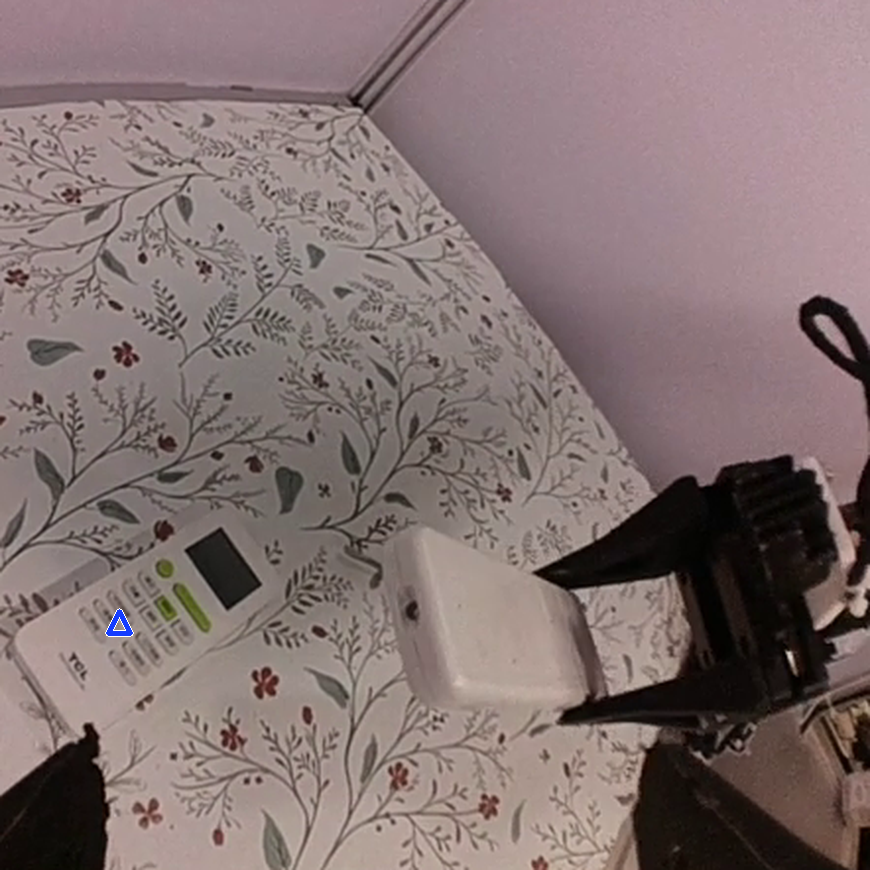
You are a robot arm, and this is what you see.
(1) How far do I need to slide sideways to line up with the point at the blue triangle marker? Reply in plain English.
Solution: That's 0.112m left.
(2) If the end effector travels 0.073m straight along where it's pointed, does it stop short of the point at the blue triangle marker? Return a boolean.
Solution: True
